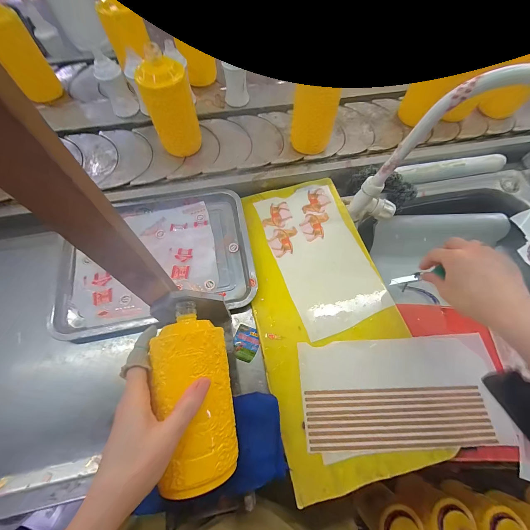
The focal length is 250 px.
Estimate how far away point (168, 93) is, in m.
0.455
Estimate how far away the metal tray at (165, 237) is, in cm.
45.3
